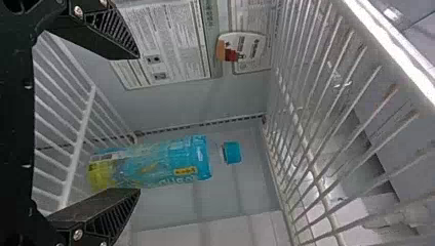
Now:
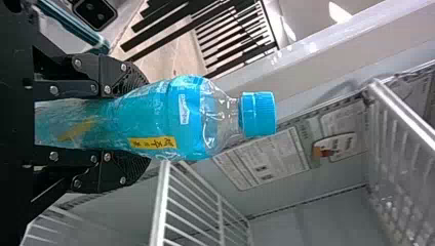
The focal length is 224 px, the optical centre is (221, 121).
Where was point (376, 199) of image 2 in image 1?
[268, 129]
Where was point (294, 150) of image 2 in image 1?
[196, 40]
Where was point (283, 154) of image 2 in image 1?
[182, 43]
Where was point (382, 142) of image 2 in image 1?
[285, 41]
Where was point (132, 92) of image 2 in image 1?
moved
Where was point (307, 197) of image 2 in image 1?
[204, 117]
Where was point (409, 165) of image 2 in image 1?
[304, 52]
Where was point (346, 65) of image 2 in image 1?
out of view
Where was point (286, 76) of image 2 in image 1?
out of view
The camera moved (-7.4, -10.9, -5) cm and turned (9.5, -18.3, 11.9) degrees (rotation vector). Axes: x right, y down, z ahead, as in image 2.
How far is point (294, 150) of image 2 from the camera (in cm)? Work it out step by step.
In image 1: (196, 40)
Lens distortion: small
With the camera's turn undone = (196, 40) rotated by (-9.5, 18.3, -11.9) degrees = (256, 79)
Disparity in y = 79 - 150 = -71 px
Pixels from centre = 79 - 121 = -42 px
Depth = (focal length × move down - pixels from centre × move ahead) / disparity = (224 × (-10.9) - (-42) × (-5)) / (-71) = (-2441.6 - 210) / (-71) = -2651.6 / (-71) = 37.3 cm
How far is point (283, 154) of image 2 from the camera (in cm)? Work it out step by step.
In image 1: (182, 43)
Lens distortion: small
With the camera's turn undone = (182, 43) rotated by (-9.5, 18.3, -11.9) degrees = (243, 85)
Disparity in y = 85 - 154 = -69 px
Pixels from centre = 85 - 121 = -36 px
Depth = (focal length × move down - pixels from centre × move ahead) / disparity = (224 × (-10.9) - (-36) × (-5)) / (-69) = (-2441.6 - 180) / (-69) = -2621.6 / (-69) = 38.0 cm
